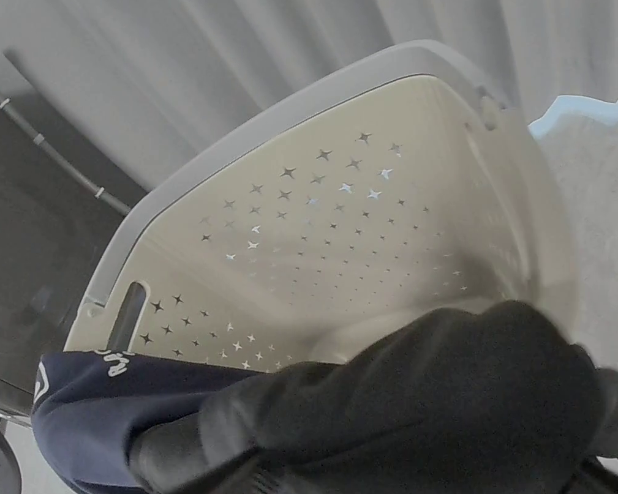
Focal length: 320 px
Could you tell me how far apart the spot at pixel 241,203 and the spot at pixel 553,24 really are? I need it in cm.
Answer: roughly 60.0 centimeters
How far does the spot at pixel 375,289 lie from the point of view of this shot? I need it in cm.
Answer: Estimated at 42.5 centimeters.
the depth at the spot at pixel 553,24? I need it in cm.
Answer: Roughly 39.4 centimeters from the viewpoint.
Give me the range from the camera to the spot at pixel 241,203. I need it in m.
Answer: Around 0.340 meters.
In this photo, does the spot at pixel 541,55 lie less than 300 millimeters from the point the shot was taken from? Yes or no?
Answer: no
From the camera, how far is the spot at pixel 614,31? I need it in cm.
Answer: It's roughly 35.0 centimeters from the lens.
